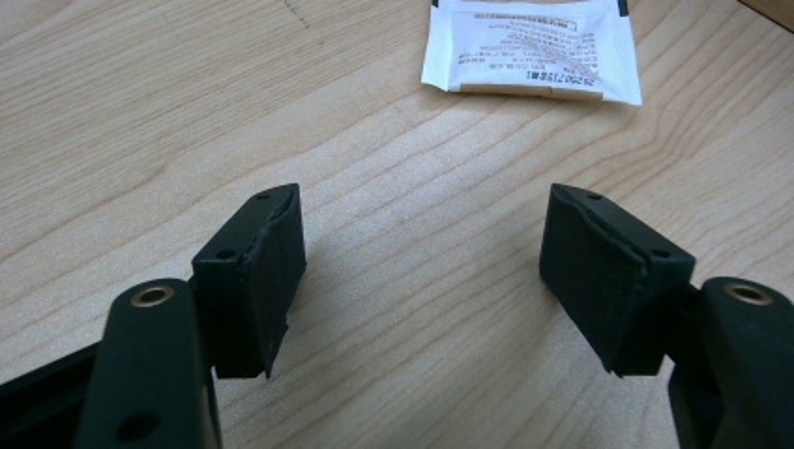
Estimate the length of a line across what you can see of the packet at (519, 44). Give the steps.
Real span ~ 6.7 cm
Endpoints: (428, 37), (635, 53)
Span in pixels = sqrt((635 - 428)**2 + (53 - 37)**2) = 208 px
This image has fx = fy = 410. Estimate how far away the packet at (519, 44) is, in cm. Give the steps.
Distance from the camera = focal length * real span / span in pixels = 410 * 6.7 / 208 = 13.2 cm
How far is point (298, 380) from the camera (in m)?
0.092
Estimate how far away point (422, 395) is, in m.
0.091
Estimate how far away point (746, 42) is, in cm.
14.4
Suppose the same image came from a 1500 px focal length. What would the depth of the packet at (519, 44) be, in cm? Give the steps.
Distance from the camera = focal length * real span / span in pixels = 1500 * 6.7 / 208 = 48.3 cm
